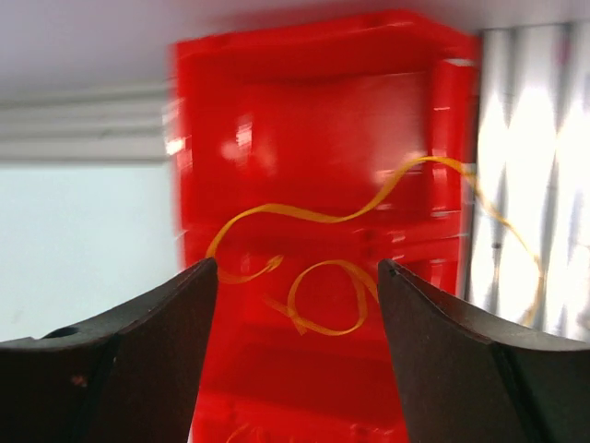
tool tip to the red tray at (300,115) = 0.164 m
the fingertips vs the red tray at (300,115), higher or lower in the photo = lower
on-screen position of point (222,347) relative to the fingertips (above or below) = below
